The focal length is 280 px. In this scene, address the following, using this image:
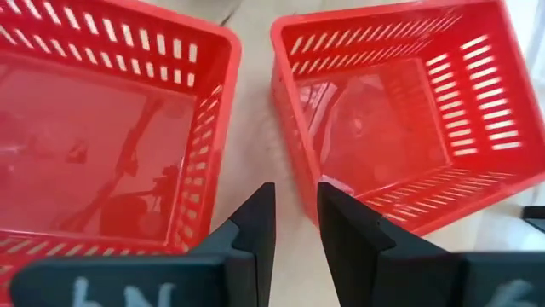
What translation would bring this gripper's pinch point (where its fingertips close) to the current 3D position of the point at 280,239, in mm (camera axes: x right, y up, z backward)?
(-5, -32, -57)

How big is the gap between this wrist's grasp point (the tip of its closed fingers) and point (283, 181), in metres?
0.06

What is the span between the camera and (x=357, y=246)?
0.07 meters

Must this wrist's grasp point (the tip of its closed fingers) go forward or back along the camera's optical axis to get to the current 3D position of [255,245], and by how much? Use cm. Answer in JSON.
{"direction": "back", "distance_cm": 4.7}

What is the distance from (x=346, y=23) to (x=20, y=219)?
0.596 ft

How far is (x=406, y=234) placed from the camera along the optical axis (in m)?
0.07

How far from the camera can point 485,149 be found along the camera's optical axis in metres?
0.19

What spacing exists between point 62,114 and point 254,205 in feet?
0.40

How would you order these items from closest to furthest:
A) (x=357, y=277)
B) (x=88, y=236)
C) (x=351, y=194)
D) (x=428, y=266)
1. (x=428, y=266)
2. (x=357, y=277)
3. (x=88, y=236)
4. (x=351, y=194)

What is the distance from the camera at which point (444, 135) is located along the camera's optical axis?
0.697ft

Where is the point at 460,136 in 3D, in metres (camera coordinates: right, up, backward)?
(0.139, 0.014, -0.203)

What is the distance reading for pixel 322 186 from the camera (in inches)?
4.16

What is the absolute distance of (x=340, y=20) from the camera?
0.13 m

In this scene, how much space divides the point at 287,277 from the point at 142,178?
0.10 metres

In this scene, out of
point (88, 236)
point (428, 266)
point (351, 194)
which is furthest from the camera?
point (351, 194)

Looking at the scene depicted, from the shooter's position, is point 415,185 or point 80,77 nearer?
point 80,77

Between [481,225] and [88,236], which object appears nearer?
[88,236]

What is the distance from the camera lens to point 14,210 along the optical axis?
0.431ft

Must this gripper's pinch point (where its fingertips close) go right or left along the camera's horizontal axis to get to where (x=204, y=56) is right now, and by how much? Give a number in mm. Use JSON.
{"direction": "left", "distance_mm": 39}

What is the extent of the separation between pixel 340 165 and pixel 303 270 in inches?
2.73

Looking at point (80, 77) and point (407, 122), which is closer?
point (80, 77)

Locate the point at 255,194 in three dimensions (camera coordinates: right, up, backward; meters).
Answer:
(-0.005, -0.014, -0.094)

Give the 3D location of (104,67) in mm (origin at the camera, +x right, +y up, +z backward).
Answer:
(-87, 45, -142)

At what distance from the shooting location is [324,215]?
0.321ft

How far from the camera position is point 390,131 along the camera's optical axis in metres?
0.20

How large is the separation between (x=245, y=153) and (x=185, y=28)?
0.08 m

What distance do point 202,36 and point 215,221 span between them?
0.10m
